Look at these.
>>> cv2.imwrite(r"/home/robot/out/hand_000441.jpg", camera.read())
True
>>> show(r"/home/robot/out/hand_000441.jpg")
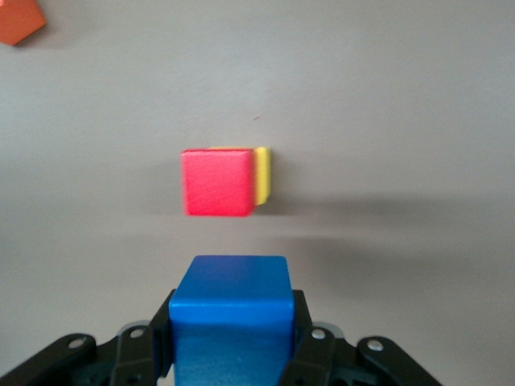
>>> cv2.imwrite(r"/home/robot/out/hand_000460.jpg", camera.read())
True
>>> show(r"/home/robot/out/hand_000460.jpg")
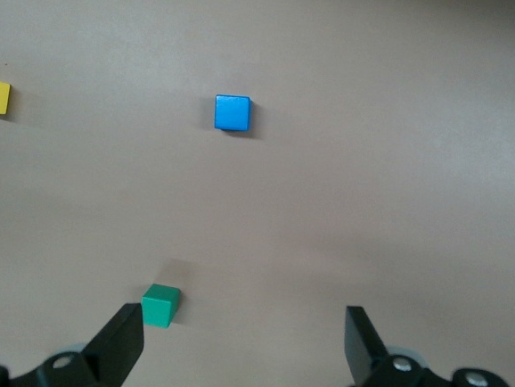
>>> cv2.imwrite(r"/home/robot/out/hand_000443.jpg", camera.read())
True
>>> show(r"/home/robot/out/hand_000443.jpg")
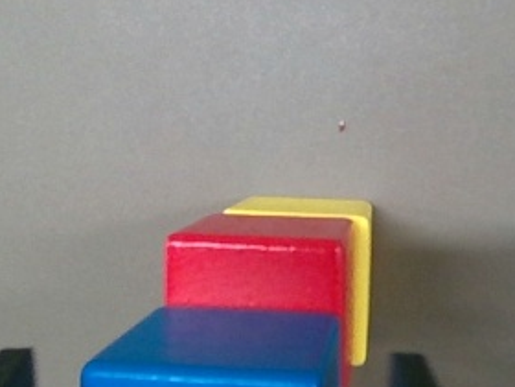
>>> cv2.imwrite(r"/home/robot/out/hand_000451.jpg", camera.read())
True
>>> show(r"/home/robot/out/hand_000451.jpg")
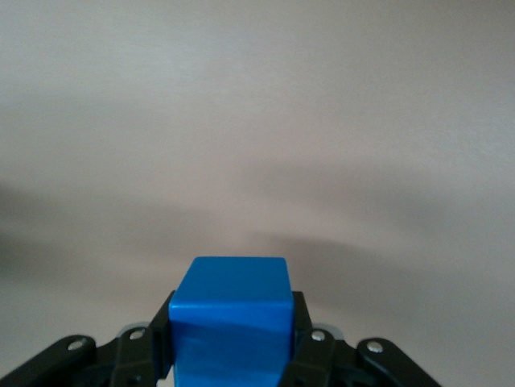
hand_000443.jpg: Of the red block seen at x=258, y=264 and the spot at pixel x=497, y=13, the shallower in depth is the red block seen at x=258, y=264.
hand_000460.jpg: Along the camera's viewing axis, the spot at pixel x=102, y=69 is 55 cm out.
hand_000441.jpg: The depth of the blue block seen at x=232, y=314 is 13 cm.
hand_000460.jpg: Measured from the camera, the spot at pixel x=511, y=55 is 52 cm away.
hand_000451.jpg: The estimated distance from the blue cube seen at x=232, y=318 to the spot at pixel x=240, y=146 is 15 cm.
